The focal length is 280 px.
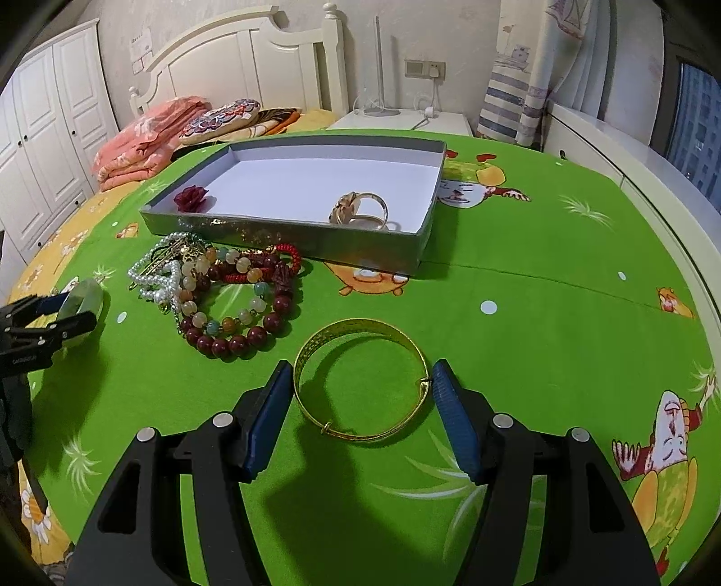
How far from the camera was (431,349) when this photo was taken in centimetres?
13.8

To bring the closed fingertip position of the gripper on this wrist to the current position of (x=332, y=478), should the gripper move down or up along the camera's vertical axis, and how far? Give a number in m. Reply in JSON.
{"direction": "down", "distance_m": 0.041}

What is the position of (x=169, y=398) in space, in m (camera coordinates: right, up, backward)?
(-0.114, -0.059, -0.127)

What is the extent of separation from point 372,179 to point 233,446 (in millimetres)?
247

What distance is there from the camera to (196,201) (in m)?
0.245

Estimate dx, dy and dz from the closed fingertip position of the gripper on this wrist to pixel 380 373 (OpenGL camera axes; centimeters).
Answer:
(0.7, -0.1, -0.3)

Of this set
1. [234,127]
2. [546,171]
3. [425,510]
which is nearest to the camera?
[425,510]

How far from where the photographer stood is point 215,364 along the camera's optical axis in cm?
14.1

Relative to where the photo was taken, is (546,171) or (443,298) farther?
(546,171)

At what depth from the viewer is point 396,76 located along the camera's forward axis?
931 millimetres

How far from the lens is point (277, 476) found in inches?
4.01

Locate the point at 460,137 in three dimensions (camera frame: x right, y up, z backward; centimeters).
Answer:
(14.3, 23.7, -34.3)

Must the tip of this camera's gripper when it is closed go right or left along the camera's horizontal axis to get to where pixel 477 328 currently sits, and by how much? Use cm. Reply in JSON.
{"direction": "right", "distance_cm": 6.2}

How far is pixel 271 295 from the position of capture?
0.167m

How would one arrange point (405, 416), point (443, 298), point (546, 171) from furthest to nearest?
point (546, 171), point (443, 298), point (405, 416)

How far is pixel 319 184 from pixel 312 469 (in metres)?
0.241

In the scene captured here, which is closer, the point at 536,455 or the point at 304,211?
the point at 536,455

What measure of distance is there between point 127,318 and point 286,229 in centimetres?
15.9

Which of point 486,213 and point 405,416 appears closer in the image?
point 405,416

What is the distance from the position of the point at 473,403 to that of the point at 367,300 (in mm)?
92

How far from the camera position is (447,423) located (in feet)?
0.301

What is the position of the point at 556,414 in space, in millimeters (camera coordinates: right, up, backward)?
(97, -58, -106)

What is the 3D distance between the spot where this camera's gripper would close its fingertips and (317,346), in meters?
0.031

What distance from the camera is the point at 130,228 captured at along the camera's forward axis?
0.265 m

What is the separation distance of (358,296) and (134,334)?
175 mm

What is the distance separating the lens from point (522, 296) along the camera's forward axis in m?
0.154

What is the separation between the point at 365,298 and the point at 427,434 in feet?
0.276
